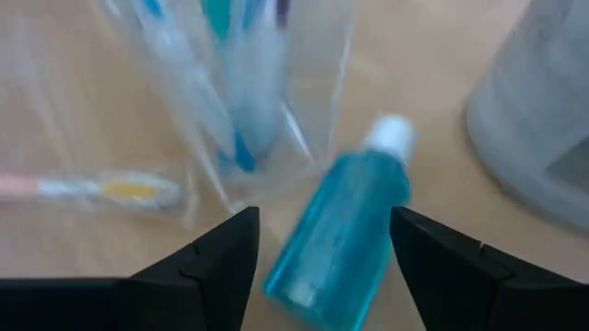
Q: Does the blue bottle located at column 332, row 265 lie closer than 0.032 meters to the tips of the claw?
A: yes
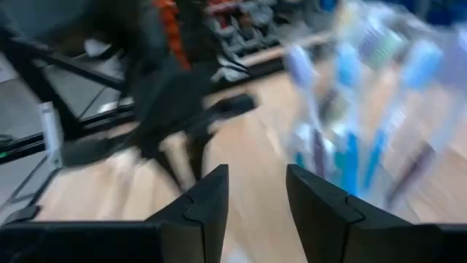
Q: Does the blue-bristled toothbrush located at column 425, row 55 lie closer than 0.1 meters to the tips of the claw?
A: no
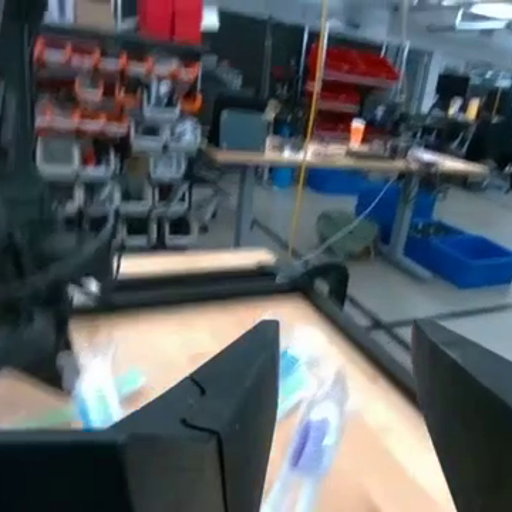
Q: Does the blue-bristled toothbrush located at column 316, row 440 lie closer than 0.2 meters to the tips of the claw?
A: yes
